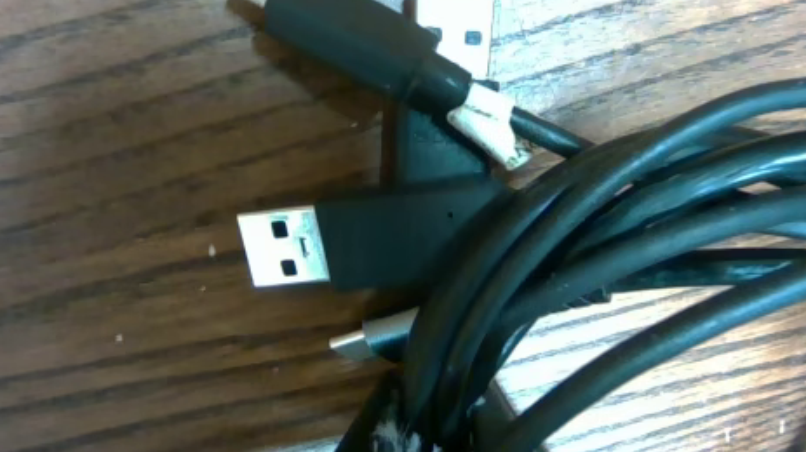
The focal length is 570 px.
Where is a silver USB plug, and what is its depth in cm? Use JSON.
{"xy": [281, 235], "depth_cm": 8.8}
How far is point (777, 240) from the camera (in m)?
0.103
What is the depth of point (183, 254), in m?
0.086
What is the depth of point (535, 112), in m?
0.093
